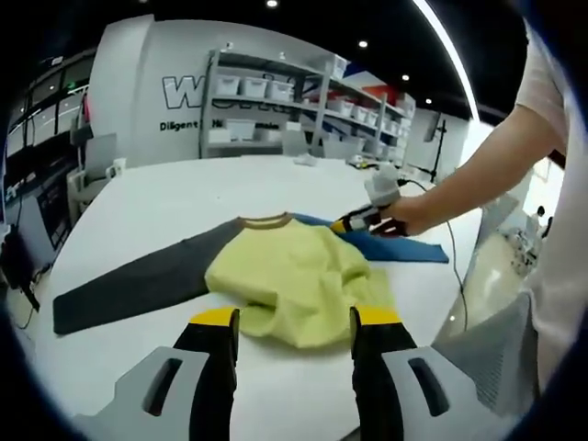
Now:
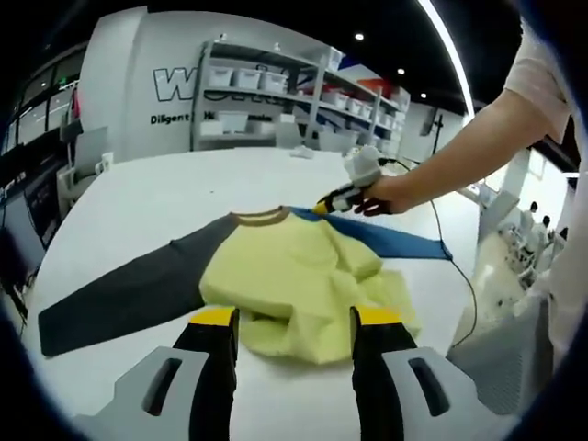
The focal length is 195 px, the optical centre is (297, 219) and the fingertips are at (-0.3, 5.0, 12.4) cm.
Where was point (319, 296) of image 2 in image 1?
[310, 290]
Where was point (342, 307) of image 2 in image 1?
[327, 301]
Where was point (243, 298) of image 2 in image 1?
[242, 288]
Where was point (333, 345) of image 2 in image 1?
[316, 332]
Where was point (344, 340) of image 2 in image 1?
[330, 329]
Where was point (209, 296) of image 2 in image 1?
[213, 285]
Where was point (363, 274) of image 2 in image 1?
[351, 274]
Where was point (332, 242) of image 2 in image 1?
[327, 245]
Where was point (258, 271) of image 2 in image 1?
[259, 267]
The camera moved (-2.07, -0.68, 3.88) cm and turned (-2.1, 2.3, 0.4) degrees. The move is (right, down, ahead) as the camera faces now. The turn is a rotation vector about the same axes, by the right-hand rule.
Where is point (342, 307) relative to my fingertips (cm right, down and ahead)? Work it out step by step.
Match in image 1: (327, 301)
Lens distortion: small
Without the rotation = (327, 301) rotated by (2.1, -2.3, -0.4) degrees = (319, 292)
Disparity in x = 319 - 342 = -23 px
Pixels from centre = 319 - 297 = 22 px
Depth = (focal length * move right - pixels from centre * move ahead) / disparity = (195 * (-2.07) - 22 * 3.88) / (-23) = (-403.65 - 85.36) / (-23) = -489.01 / (-23) = 21.3 cm
Right of the camera: about 5.3 cm
Down from the camera: about 10.5 cm
From the fingertips = (right, down, depth) - fingertips = (5.3, 10.5, 21.3) - (-0.3, 5.0, 12.4) = (5.6, 5.5, 8.9) cm
Between the fingers? no
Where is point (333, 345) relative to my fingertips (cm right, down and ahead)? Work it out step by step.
Match in image 1: (316, 332)
Lens distortion: too large to triangulate
Depth: about 16.8 cm
Right of the camera: about 3.6 cm
Down from the camera: about 12.9 cm
From the fingertips = (right, down, depth) - fingertips = (3.6, 12.9, 16.8) - (-0.3, 5.0, 12.4) = (3.9, 7.9, 4.4) cm
Between the fingers? no
